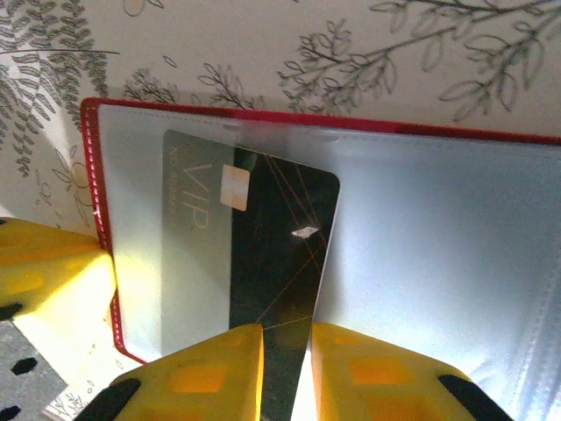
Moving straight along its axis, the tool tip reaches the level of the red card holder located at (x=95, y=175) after 0.047 m.
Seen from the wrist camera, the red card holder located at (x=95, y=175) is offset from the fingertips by 0.069 m to the left.
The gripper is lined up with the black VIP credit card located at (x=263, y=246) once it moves 0.007 m to the left and 0.020 m up.
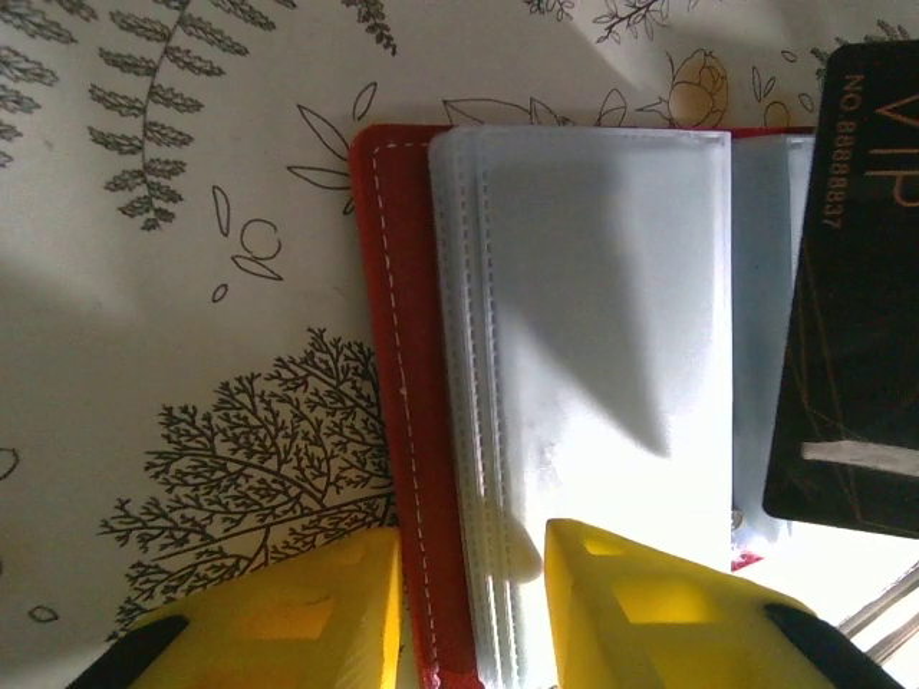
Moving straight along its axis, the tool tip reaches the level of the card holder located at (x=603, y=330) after 0.016 m.
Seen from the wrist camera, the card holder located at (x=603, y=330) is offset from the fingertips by 0.021 m to the right.
